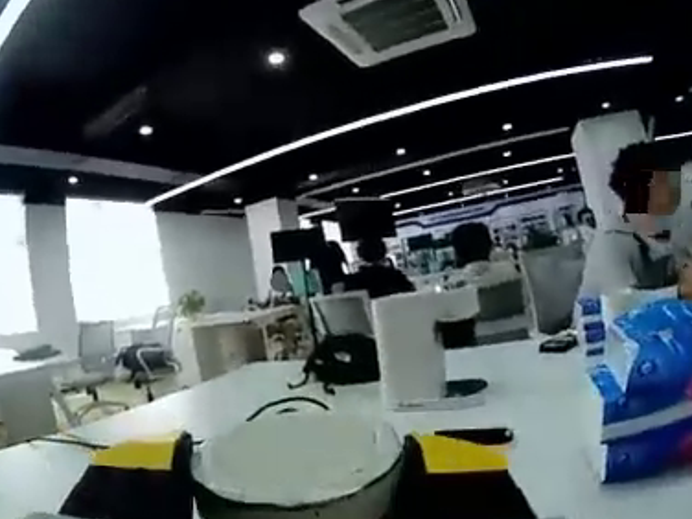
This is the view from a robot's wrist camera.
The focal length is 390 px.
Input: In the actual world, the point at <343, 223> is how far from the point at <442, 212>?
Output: around 3.09 metres
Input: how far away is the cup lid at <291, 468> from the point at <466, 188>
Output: around 6.24 metres
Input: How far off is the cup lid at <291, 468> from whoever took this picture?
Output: around 0.08 metres
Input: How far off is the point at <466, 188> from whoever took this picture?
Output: around 5.90 metres
